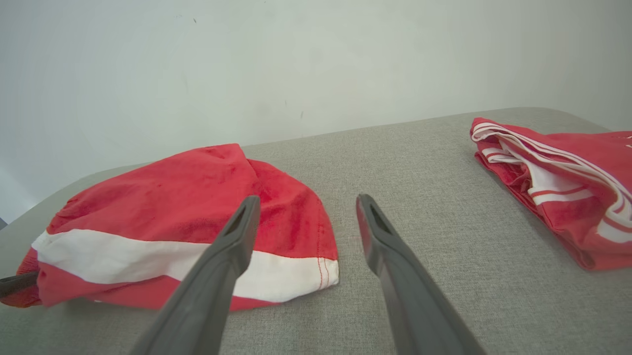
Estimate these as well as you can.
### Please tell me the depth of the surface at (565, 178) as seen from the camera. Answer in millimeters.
Approx. 187 mm

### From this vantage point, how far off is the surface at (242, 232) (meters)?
Approx. 0.087 m

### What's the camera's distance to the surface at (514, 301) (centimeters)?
Approx. 15.2 cm

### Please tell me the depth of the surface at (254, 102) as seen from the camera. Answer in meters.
Approx. 0.597 m

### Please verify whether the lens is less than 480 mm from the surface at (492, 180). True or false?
True

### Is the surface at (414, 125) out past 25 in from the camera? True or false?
False

